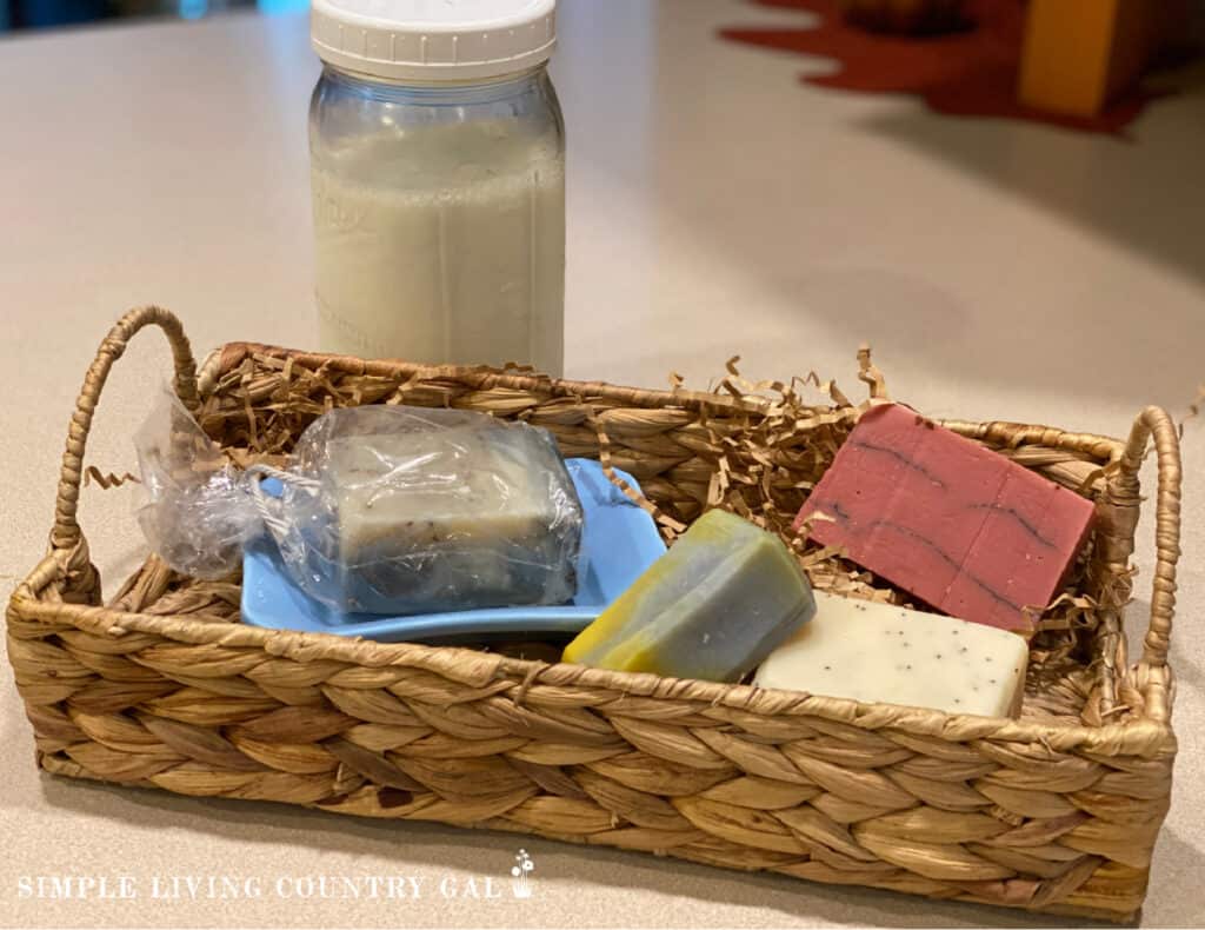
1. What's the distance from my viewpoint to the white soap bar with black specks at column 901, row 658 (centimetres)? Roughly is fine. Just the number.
76
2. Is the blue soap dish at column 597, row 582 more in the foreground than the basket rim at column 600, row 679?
No
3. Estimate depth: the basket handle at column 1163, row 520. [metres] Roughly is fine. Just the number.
0.76
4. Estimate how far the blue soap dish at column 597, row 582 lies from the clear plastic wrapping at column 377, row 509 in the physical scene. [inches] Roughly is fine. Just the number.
3
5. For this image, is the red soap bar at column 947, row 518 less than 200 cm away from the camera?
Yes
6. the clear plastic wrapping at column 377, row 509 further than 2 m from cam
No
